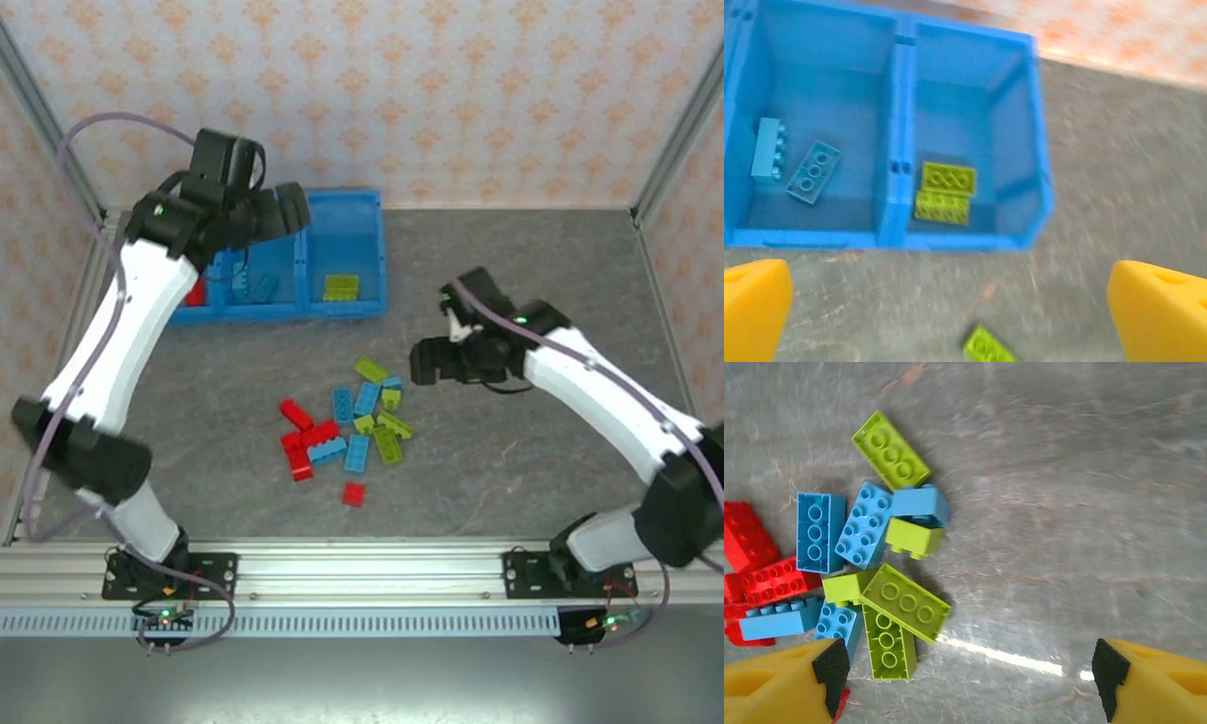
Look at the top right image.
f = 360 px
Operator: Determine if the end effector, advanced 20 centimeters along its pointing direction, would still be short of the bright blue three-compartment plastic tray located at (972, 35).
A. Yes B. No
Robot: A
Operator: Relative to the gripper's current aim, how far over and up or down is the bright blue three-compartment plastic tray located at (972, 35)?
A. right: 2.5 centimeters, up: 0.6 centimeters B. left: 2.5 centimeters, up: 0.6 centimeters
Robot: A
